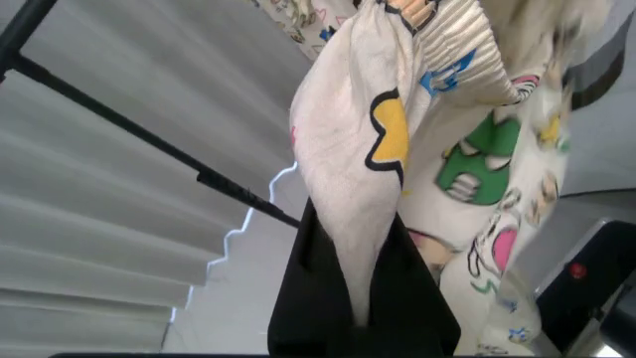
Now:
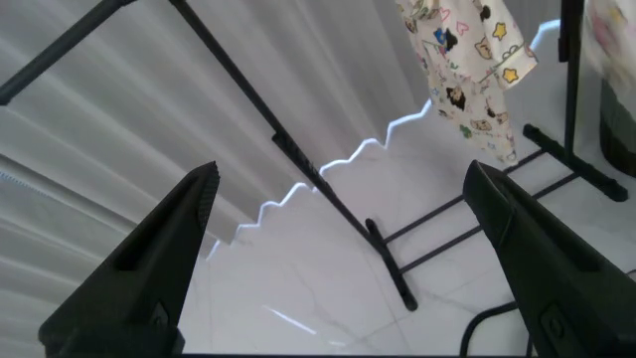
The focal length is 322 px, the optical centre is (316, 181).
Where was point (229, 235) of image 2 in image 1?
[200, 277]
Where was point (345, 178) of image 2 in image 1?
[296, 186]
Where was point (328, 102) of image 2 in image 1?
[256, 120]
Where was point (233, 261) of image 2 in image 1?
[212, 301]
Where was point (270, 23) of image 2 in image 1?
[172, 61]
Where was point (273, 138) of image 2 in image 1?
[199, 178]
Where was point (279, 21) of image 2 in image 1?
[180, 57]
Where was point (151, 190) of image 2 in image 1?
[104, 260]
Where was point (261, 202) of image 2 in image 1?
[224, 234]
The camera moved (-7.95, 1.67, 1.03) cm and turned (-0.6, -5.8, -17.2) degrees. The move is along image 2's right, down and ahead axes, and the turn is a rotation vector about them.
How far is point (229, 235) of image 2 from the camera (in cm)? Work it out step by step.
Same point in image 1: (200, 277)
Lens distortion: small
Corrected for the turn = (200, 277) rotated by (0.6, 5.8, 17.2) degrees = (214, 238)
Disparity in x = 214 − 229 = -15 px
Pixels from centre = 214 − 316 = -102 px
Depth = (focal length × move right − pixels from centre × move ahead) ÷ disparity = (322 × (-7.95) − (-102) × 1.03) ÷ (-15) = (-2559.9 − (-105.06)) ÷ (-15) = -2454.84 ÷ (-15) = 163.7 cm
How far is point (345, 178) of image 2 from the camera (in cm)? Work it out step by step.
Same point in image 1: (296, 186)
Lens distortion: small
Corrected for the turn = (296, 186) rotated by (0.6, 5.8, 17.2) degrees = (328, 181)
Disparity in x = 328 − 345 = -17 px
Pixels from centre = 328 − 316 = 12 px
Depth = (focal length × move right − pixels from centre × move ahead) ÷ disparity = (322 × (-7.95) − 12 × 1.03) ÷ (-17) = (-2559.9 − 12.36) ÷ (-17) = -2572.26 ÷ (-17) = 151.3 cm
